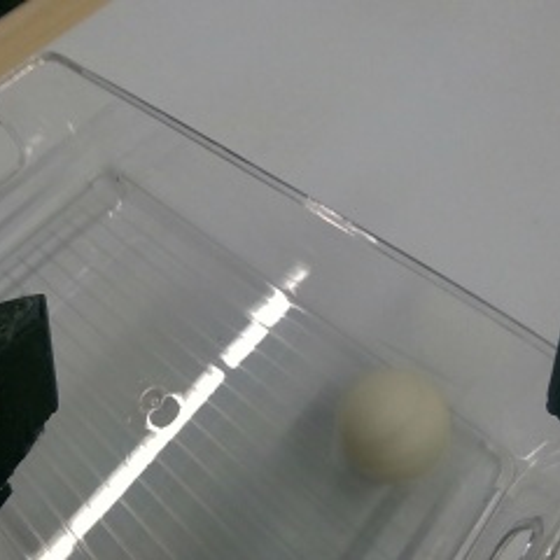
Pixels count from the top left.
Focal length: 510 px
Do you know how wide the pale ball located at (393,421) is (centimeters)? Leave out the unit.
3.6

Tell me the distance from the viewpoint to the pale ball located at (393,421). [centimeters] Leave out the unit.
16.3

